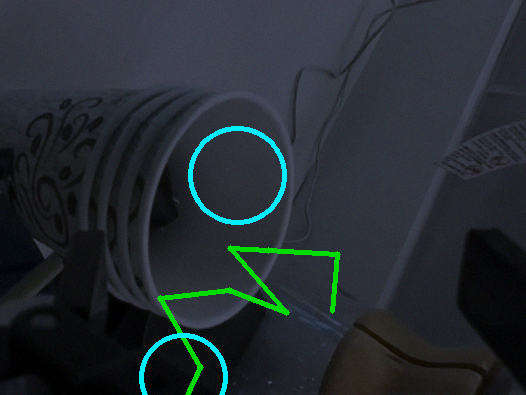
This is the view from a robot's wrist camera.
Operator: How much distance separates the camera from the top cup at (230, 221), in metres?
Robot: 0.279 meters.
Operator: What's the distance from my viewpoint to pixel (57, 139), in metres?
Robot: 0.240 meters.
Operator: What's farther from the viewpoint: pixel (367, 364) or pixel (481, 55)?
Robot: Pixel (481, 55).
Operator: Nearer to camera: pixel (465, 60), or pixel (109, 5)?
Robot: Pixel (109, 5).
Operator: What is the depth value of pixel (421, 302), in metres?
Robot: 0.495 meters.
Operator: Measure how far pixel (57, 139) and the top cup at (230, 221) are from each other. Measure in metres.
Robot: 0.080 meters.
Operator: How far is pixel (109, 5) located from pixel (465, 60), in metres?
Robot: 0.341 meters.
